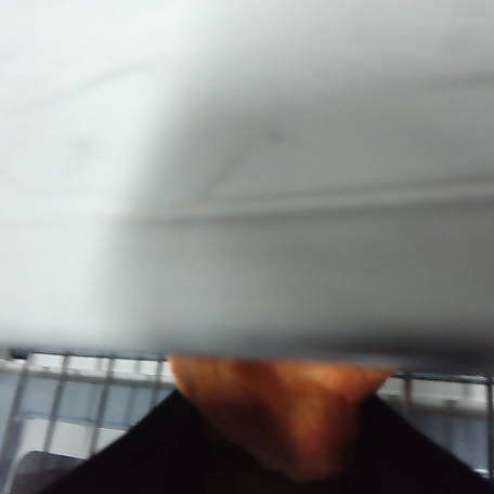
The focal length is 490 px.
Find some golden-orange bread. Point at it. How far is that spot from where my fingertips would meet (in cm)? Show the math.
Where the fingertips would meet: at (272, 375), depth: about 12.3 cm
Golden-orange bread: at (289, 412), depth: about 5.9 cm
Ahead = object depth - fingertip depth = 5.9 - 12.3 = -6.4 cm
Right of the fingertips: about 0.2 cm
Down from the fingertips: about -1.1 cm
Distance = sqrt(ahead^2 + right^2 + down^2) = sqrt((-6.4)^2 + 0.2^2 + (-1.1)^2) = 6.5 cm
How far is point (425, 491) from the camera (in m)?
0.07
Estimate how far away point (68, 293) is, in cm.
6.8
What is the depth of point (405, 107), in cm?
5.3
